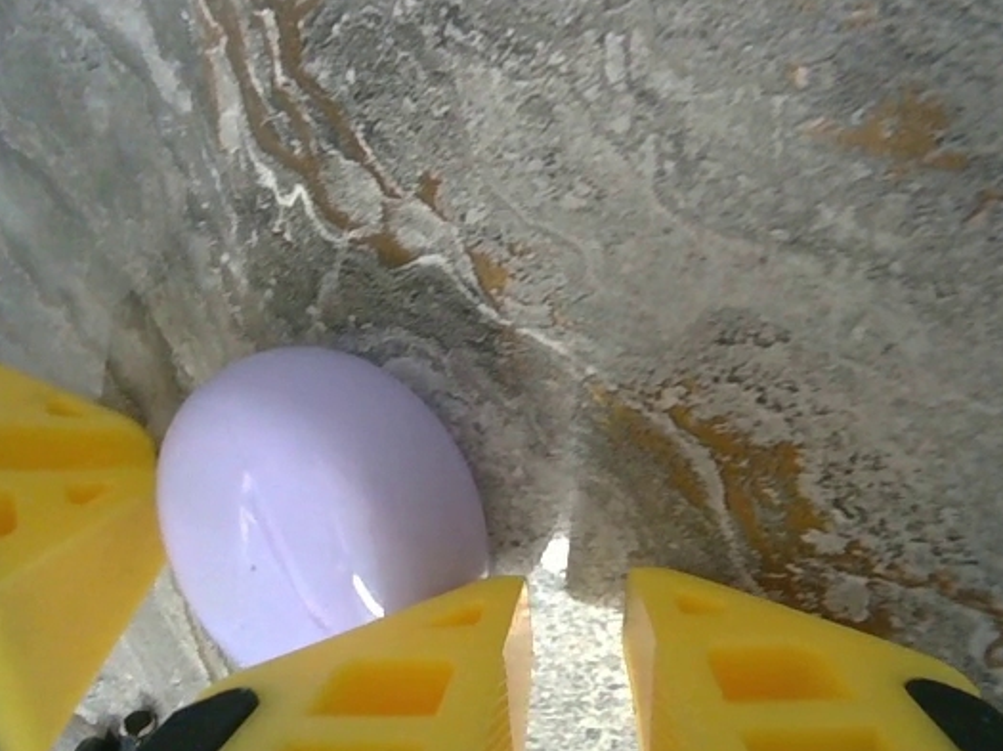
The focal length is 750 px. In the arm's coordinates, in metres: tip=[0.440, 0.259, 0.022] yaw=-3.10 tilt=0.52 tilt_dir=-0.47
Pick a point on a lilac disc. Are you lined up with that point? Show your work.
Lilac disc: pixel (321, 501)
Spot straight below the gripper: (592, 590)
Gap right in the picture ≈ -0.027 m
Gap up in the picture ≈ 0.014 m
Picture right, in the arm's axes = (cos(yaw), sin(yaw)) = (cos(-3.10), sin(-3.10)) = (-0.999, -0.042)
Picture up, in the arm's axes = (-sin(yaw), cos(yaw)) = (0.042, -0.999)
Move = gap right * picture right + gap up * picture up = -0.027 * (-0.999, -0.042) + 0.014 * (0.042, -0.999) = (0.028, -0.013) m
Goal = tip + move = (0.440, 0.259) + (0.028, -0.013) = (0.468, 0.246) m
Length of the move = sqrt(0.028^2 + (-0.013)^2) = 0.031 m
Lined up (within 0.02 m)? 0.031 >= 0.02, so no
